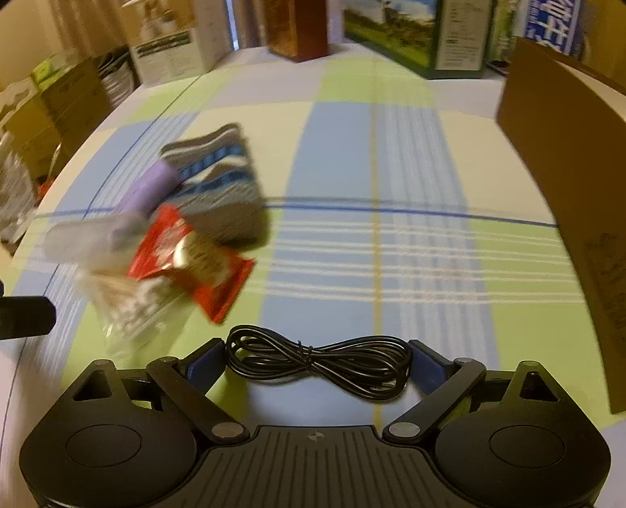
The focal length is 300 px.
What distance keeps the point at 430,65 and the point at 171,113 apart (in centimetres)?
36.5

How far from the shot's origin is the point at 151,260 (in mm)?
158

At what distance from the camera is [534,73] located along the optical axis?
192mm

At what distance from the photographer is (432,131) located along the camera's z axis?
0.917 feet

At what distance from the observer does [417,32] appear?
1.060 feet

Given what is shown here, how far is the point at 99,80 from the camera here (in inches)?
33.56

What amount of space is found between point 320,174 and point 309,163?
1.9 cm

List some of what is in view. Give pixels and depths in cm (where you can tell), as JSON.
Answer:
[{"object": "coiled black cable", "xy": [318, 361]}, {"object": "checked cloth", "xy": [336, 185], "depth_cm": 23.6}]

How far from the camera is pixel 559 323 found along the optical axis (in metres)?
0.15

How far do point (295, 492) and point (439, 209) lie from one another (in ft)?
0.71

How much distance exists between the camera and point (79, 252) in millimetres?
163

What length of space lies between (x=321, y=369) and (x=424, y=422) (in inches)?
3.18

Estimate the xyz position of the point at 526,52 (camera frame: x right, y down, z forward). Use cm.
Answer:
(21.1, -20.6, 19.4)

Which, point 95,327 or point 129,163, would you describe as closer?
point 95,327

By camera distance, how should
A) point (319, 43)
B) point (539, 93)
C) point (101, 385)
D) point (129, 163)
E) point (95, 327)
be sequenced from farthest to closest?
point (319, 43) > point (129, 163) > point (539, 93) > point (95, 327) > point (101, 385)

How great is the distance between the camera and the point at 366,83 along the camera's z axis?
1.157ft

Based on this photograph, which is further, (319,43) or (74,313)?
(319,43)

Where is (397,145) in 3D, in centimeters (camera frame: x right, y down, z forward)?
(7.9, -10.4, 26.5)
